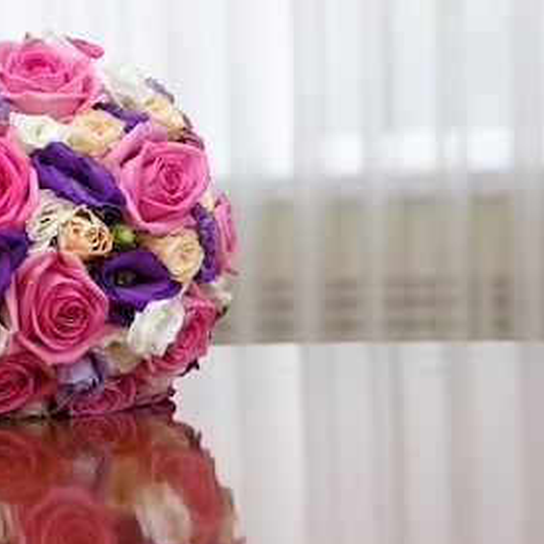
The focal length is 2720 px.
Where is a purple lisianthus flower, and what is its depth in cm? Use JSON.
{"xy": [75, 176], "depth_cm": 161.7}
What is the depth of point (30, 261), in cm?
157.4
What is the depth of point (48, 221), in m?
1.589
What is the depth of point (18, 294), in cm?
158.5
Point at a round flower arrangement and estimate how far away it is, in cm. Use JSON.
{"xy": [22, 233], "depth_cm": 158.2}
